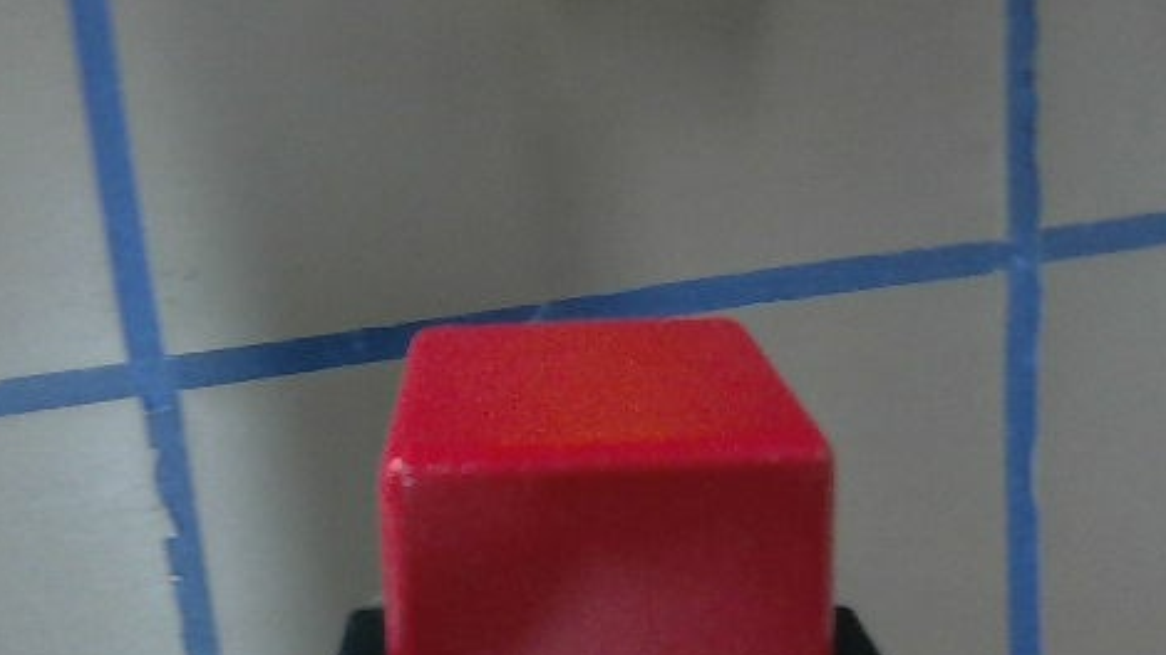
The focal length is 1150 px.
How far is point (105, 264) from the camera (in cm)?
30.5
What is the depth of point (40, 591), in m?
0.32
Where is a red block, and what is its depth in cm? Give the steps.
Position in the image: (609, 490)
Endpoints: (384, 587), (828, 576)
Span in pixels = sqrt((828 - 384)^2 + (587 - 576)^2) = 444 px
True span ≈ 5.2 cm
Depth = focal length * true span / span in pixels = 1150 * 5.2 / 444 = 13.5 cm
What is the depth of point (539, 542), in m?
0.13
